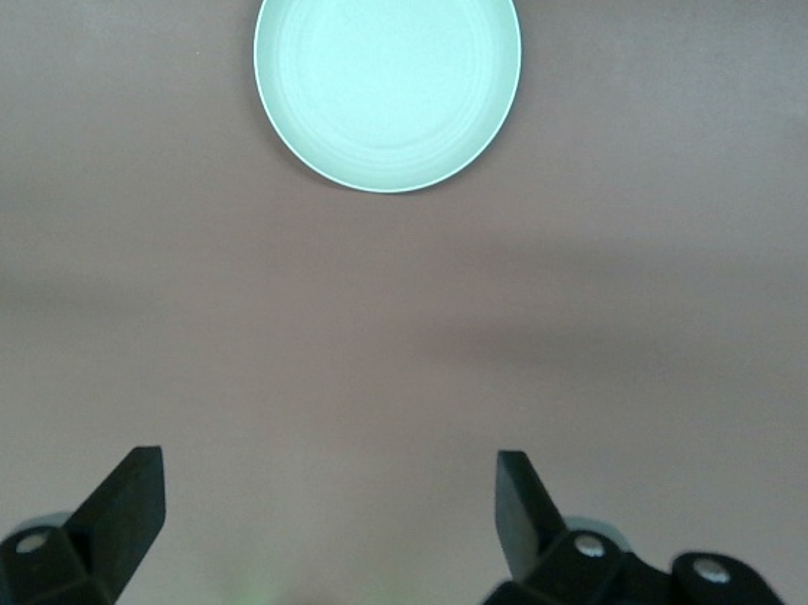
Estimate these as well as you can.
Which way should I jog the tool to line it up with the pale mint-green ringed plate located at (x=387, y=54), left or right?

Right for the pale mint-green ringed plate located at (x=387, y=54).

In the gripper frame, where vertically is the pale mint-green ringed plate located at (x=387, y=54) compared with the gripper's line of pointing?

Estimate: 19.7 cm up.

How far does the hand need to go straight ahead to be even with the pale mint-green ringed plate located at (x=387, y=54)?

Roughly 35.1 cm ahead of the tips.

